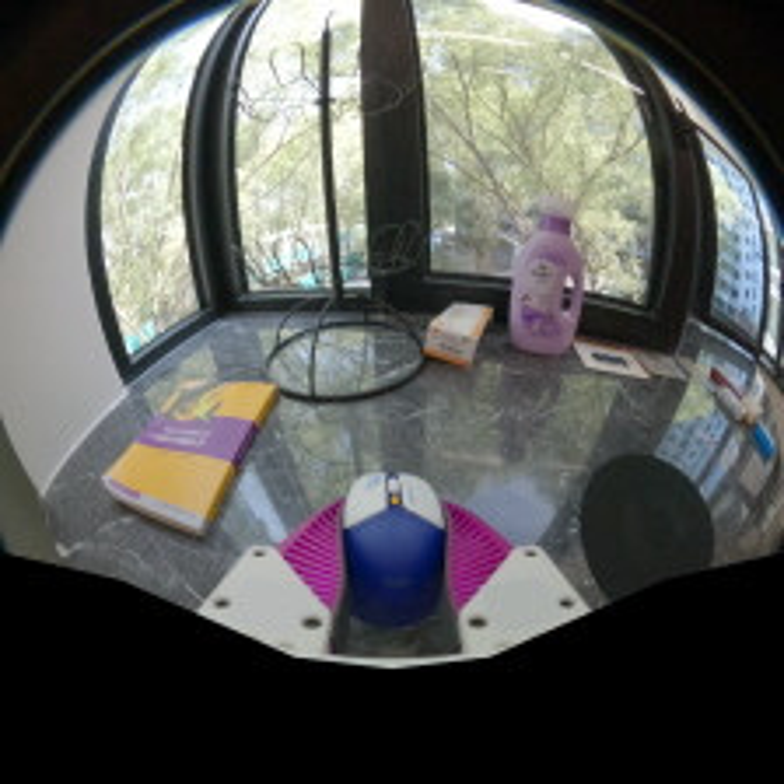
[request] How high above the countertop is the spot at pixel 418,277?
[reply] It's 3.5 inches up.
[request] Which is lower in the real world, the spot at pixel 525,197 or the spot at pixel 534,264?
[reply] It's the spot at pixel 534,264.
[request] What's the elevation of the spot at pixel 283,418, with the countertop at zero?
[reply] It's 0.0 inches up.
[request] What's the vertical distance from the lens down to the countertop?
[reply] The camera is at 9.0 inches.
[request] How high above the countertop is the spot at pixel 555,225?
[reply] Its height is 8.8 inches.
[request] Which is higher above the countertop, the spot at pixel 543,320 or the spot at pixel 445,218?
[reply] It's the spot at pixel 445,218.
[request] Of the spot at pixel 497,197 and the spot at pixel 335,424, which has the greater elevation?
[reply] The spot at pixel 497,197 is higher.
